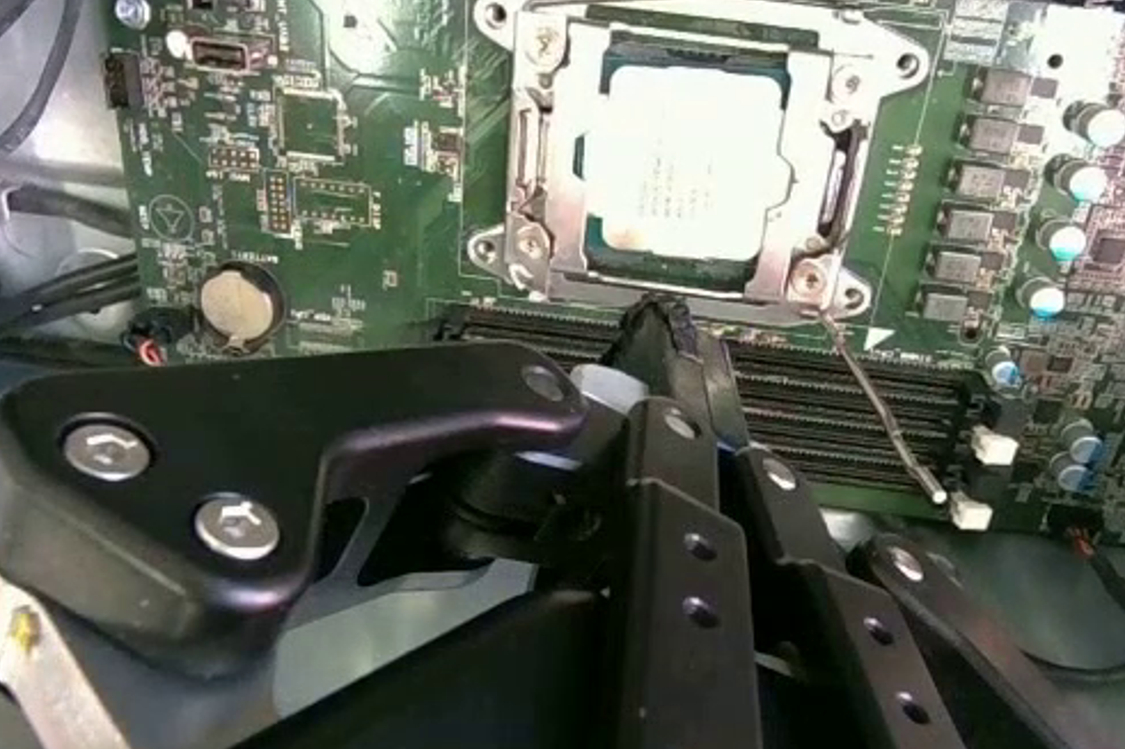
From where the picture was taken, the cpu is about 0.213m away.
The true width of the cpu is 0.048m.
